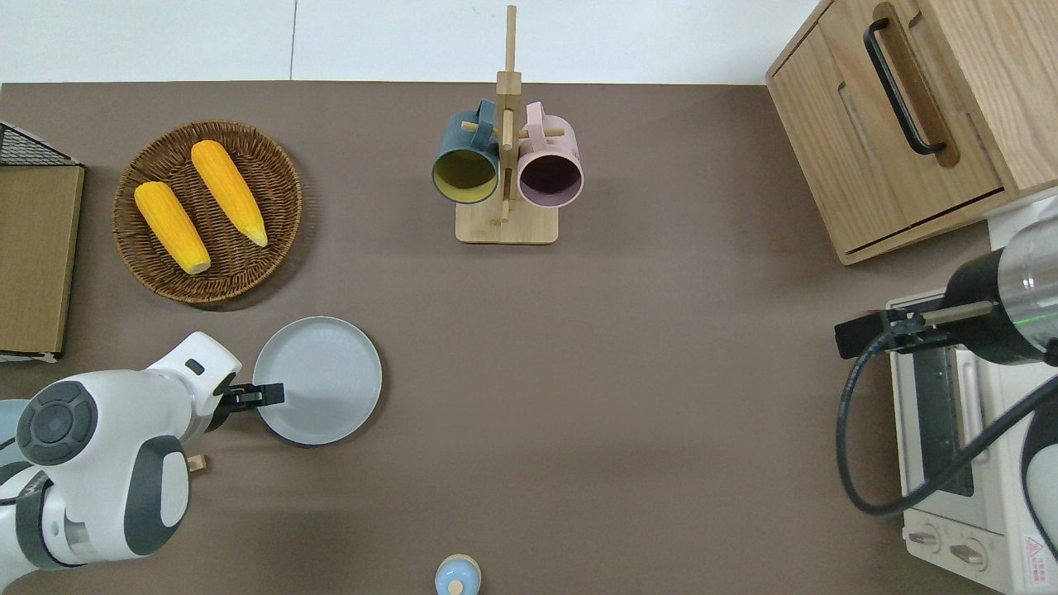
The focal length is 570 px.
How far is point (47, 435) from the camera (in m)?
0.475
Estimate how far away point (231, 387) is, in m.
0.741
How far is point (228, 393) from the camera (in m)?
0.706
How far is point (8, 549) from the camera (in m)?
0.498
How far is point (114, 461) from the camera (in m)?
0.503
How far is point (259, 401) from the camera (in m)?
0.724
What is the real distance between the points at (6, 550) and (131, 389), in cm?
16.4
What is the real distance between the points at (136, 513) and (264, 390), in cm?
23.6
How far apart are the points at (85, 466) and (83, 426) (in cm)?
3.5
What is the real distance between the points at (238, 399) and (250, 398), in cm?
1.5
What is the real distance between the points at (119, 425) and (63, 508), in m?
0.081
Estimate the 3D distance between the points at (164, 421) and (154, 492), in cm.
7.2
